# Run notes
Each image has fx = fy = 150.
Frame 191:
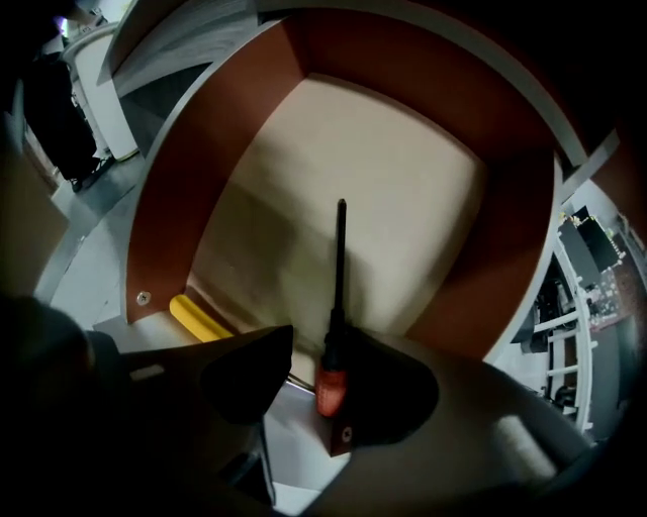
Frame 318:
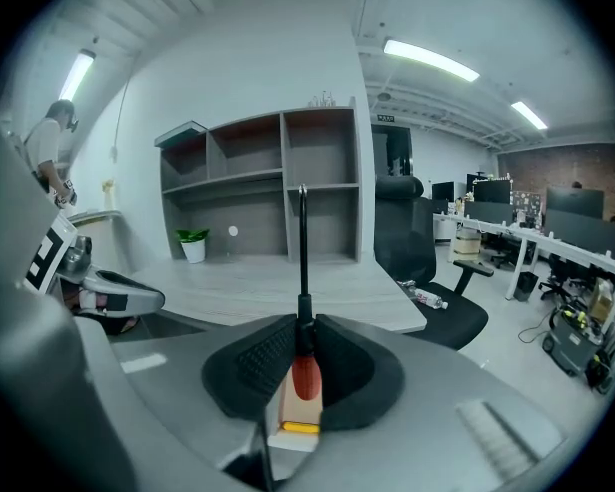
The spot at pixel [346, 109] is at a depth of 39.7 centimetres.
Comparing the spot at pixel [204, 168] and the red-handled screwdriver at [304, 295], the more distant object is the spot at pixel [204, 168].
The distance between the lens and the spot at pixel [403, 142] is 250.6 centimetres.
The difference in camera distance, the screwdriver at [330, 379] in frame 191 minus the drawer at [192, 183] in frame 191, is 2.3 centimetres.
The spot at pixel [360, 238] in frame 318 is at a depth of 53.2 centimetres.
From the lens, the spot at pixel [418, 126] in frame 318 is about 227.2 centimetres away.
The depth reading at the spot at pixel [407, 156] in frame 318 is 254.9 centimetres.
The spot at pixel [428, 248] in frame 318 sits 81.3 centimetres from the camera.
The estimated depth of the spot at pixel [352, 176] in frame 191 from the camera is 9.2 centimetres.
